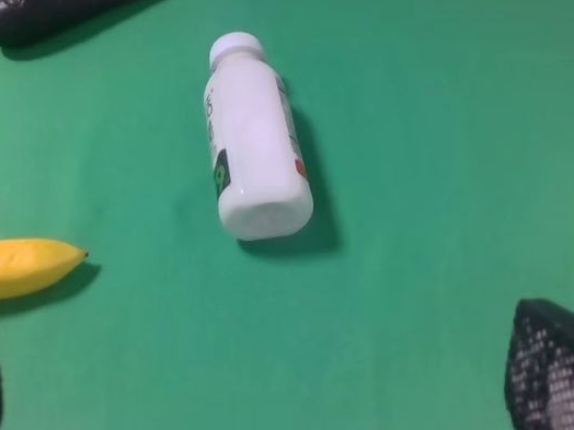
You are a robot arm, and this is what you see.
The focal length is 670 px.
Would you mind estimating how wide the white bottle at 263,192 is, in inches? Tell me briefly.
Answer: The white bottle at 263,192: about 2.1 in.
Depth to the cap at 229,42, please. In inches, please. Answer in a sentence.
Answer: It's roughly 18.6 in from the lens.
